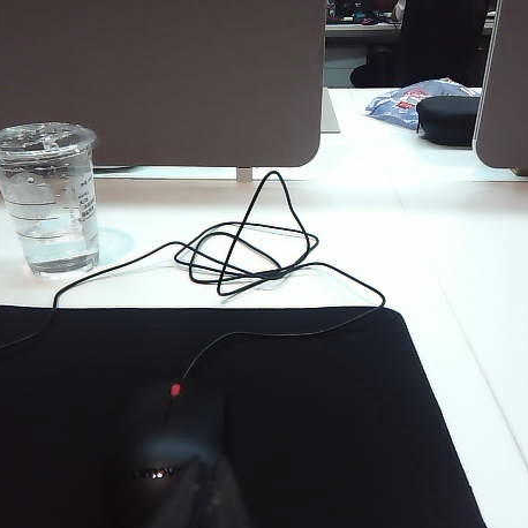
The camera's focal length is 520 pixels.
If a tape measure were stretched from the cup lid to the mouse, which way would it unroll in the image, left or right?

Right

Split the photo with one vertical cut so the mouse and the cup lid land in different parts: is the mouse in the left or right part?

Right

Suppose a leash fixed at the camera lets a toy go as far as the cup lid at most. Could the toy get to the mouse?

Yes

